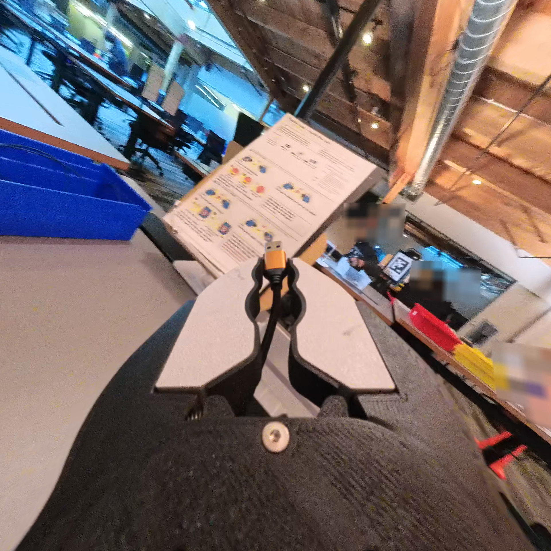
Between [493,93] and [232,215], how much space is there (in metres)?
4.519

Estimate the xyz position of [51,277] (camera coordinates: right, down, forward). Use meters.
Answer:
(-0.358, 0.003, 0.369)

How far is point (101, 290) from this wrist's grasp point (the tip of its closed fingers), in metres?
0.402

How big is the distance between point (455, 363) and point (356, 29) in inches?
65.93

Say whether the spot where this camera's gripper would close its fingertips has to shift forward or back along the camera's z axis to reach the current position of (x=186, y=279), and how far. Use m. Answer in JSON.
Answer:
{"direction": "forward", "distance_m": 0.431}

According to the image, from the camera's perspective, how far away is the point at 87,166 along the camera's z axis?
572 mm

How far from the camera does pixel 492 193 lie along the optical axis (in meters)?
4.930

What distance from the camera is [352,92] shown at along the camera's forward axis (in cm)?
455.2

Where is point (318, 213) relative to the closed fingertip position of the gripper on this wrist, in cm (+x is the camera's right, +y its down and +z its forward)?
(9.5, -12.9, 36.6)

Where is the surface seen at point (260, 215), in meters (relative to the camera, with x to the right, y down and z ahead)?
(-0.034, -0.133, 0.518)

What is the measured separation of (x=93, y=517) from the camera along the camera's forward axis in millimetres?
39

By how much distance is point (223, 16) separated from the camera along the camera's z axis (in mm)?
4701

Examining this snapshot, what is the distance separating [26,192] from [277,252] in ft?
1.479

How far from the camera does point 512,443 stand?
1.541 meters

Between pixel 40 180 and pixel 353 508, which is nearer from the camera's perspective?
pixel 353 508

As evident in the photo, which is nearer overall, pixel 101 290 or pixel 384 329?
pixel 384 329

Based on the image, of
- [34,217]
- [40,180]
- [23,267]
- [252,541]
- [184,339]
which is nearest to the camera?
[252,541]

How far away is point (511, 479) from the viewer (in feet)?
7.681

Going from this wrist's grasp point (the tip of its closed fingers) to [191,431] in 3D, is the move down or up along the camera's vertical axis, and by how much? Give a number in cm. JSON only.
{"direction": "down", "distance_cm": 4.2}

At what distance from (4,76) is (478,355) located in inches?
103.21

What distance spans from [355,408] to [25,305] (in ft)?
1.438

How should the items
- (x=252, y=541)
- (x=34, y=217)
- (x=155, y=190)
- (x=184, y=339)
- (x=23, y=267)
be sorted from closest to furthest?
(x=252, y=541) < (x=184, y=339) < (x=23, y=267) < (x=34, y=217) < (x=155, y=190)

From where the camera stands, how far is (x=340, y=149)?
0.582 m

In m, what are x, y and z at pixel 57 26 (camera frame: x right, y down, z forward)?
(-3.993, -4.561, 4.240)

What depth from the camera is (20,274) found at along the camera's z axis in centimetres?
34.3

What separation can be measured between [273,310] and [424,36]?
11.157 feet

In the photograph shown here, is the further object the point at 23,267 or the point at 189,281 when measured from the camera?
the point at 189,281
